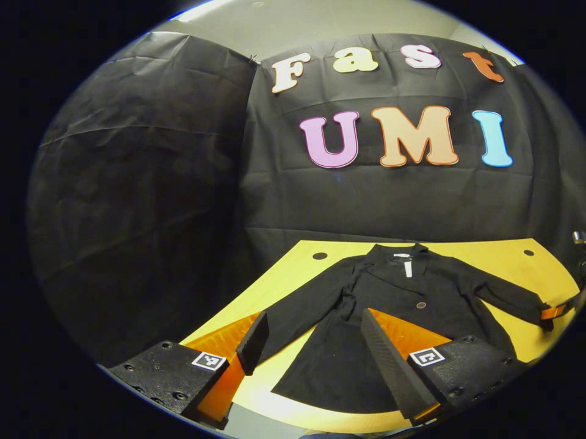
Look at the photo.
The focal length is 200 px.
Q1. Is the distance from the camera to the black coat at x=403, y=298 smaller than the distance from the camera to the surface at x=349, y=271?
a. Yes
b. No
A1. a. Yes

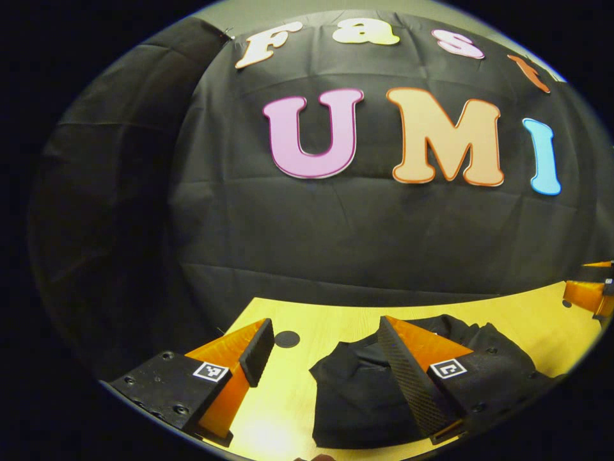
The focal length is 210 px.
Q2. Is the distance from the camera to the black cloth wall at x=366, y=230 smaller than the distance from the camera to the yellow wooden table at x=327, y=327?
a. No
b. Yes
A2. a. No

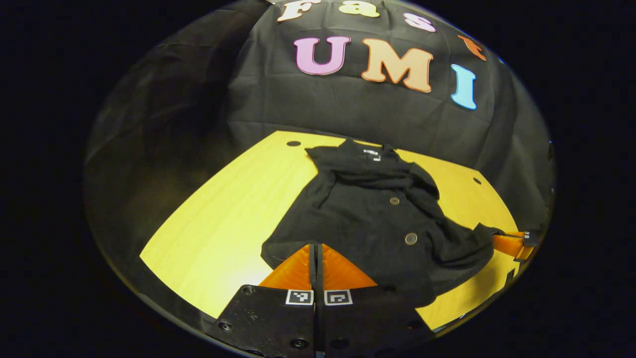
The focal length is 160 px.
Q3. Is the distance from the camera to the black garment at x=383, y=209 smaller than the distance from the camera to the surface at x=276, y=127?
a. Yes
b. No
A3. a. Yes

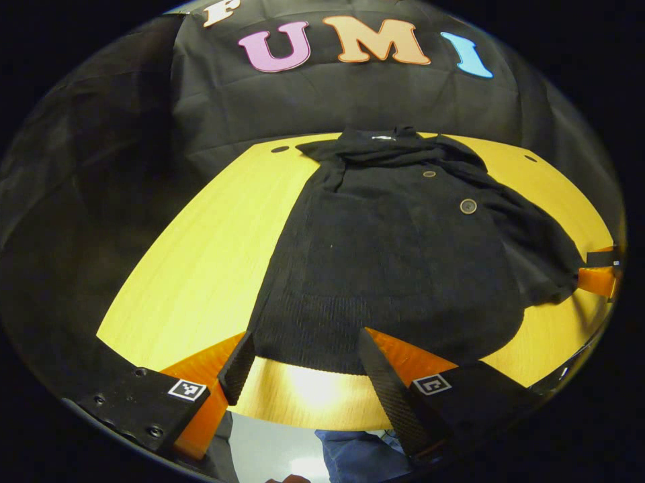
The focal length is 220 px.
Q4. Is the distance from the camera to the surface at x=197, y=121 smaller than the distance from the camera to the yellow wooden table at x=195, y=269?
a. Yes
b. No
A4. b. No

